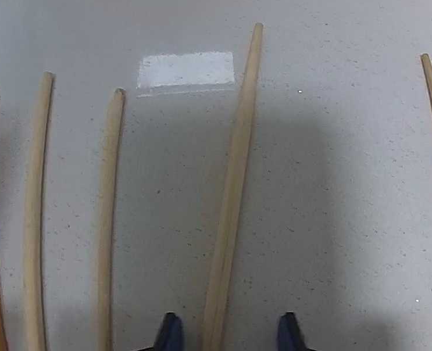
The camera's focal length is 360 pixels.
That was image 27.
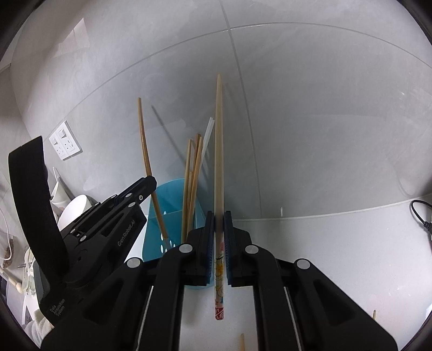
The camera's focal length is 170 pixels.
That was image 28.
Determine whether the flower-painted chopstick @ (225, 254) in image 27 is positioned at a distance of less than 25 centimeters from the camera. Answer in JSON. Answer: {"estimate": true}
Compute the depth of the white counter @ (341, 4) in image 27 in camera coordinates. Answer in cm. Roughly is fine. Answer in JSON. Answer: {"estimate_cm": 19}
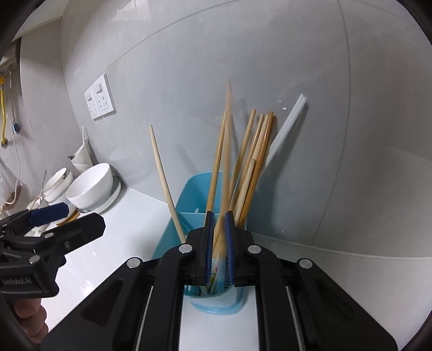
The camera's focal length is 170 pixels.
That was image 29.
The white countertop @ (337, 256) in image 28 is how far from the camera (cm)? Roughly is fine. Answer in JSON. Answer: {"estimate_cm": 22}
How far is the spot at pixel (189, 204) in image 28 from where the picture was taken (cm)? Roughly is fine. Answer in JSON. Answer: {"estimate_cm": 23}
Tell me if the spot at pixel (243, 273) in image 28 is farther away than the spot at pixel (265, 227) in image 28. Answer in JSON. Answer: {"estimate": false}
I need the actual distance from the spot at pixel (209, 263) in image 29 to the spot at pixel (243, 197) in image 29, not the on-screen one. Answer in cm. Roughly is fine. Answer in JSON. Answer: {"estimate_cm": 8}
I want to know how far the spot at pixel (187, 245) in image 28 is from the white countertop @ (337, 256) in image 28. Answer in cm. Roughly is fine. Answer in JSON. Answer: {"estimate_cm": 30}
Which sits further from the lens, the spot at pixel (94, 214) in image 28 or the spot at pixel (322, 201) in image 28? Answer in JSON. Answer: {"estimate": "spot at pixel (322, 201) in image 28"}
